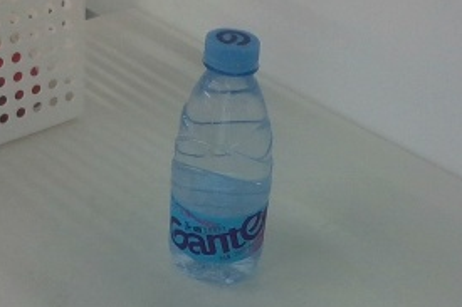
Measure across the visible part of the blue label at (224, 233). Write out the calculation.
Physical span ≈ 6.0 cm
Edge pixels: (171, 228), (263, 237)
Span in the image = √((263 − 171)² + (237 − 228)²) = 92 px
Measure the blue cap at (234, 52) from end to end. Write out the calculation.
Physical span ≈ 3.1 cm
Edge pixels: (204, 52), (259, 52)
Span in the image = 259 − 204 = 55 px
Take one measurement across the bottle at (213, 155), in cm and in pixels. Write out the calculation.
Physical span ≈ 5.8 cm
Edge pixels: (175, 154), (271, 157)
Span in the image = √((271 − 175)² + (157 − 154)²) = 96 px
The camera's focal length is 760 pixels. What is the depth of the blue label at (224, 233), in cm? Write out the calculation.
Depth = focal length × physical span ÷ span in the image = 760 × 6.0 ÷ 92 = 49.6 cm
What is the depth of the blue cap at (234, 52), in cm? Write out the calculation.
Depth = focal length × physical span ÷ span in the image = 760 × 3.1 ÷ 55 = 42.8 cm
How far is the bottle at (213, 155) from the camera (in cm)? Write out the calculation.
Depth = focal length × physical span ÷ span in the image = 760 × 5.8 ÷ 96 = 45.9 cm
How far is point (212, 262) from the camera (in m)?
0.499
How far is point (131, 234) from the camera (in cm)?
55.4
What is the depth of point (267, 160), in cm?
47.1
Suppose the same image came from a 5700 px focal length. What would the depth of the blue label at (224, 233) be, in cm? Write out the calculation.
Depth = focal length × physical span ÷ span in the image = 5700 × 6.0 ÷ 92 = 371.7 cm
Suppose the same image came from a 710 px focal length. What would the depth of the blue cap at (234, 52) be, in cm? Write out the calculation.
Depth = focal length × physical span ÷ span in the image = 710 × 3.1 ÷ 55 = 40.0 cm
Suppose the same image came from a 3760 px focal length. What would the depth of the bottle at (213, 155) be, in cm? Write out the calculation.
Depth = focal length × physical span ÷ span in the image = 3760 × 5.8 ÷ 96 = 227.2 cm
